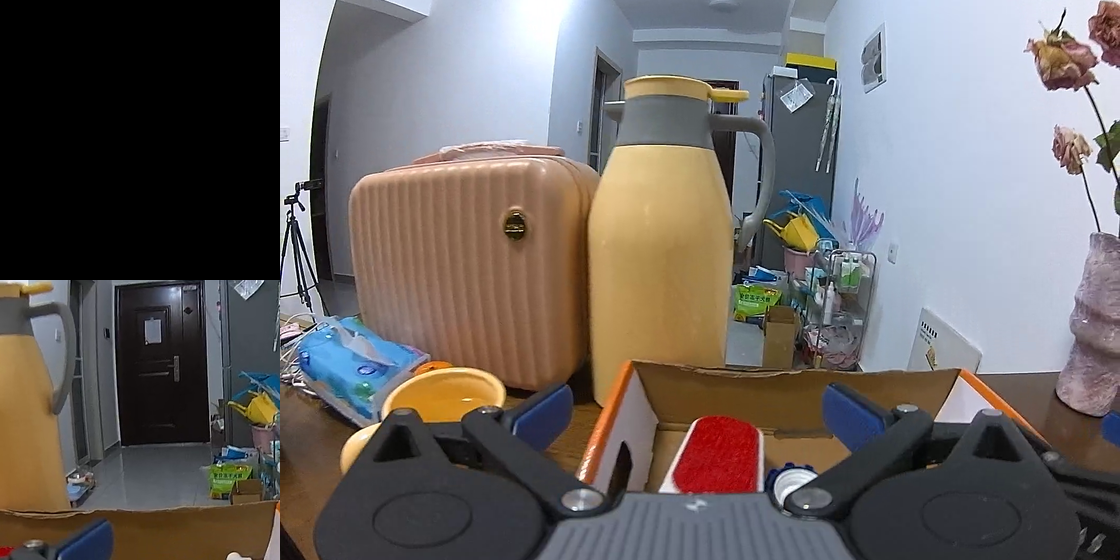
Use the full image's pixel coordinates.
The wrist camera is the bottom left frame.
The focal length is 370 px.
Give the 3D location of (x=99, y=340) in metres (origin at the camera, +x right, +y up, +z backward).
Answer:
(-0.504, 0.939, -4.320)

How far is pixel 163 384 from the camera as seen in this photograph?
4694mm

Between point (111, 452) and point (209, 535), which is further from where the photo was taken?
point (111, 452)

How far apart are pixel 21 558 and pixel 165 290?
189.22 inches

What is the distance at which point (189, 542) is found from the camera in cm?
33.4

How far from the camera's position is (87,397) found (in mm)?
4181

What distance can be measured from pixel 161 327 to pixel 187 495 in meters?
2.50

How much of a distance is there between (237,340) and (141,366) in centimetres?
209.0

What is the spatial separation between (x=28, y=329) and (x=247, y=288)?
2666mm

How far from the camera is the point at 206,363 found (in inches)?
179.07

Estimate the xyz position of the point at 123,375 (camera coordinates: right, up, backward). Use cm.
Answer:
(-22.0, 57.2, -480.7)

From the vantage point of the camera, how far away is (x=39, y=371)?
40.9cm

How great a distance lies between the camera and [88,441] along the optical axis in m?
4.18

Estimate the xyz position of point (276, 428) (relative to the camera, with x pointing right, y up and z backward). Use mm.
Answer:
(782, -48, -2015)

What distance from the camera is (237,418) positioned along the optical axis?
2.87m

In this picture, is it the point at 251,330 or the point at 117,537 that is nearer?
the point at 117,537

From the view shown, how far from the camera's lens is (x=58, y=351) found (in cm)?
329.2

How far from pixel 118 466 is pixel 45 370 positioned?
3614 mm

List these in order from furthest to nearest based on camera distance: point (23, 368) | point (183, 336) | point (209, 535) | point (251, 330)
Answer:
1. point (183, 336)
2. point (251, 330)
3. point (23, 368)
4. point (209, 535)

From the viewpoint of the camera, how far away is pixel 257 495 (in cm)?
194.9

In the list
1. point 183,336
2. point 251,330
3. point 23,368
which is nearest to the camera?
point 23,368

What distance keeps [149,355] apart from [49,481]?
4.39m

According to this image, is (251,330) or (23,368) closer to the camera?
(23,368)
